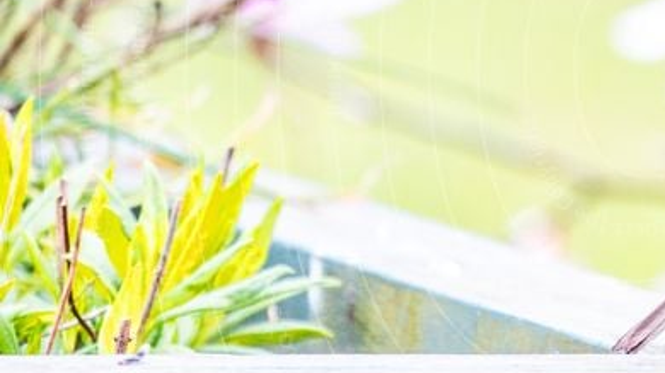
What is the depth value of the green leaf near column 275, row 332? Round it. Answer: About 114 centimetres.
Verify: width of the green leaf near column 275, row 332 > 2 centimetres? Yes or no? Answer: No.
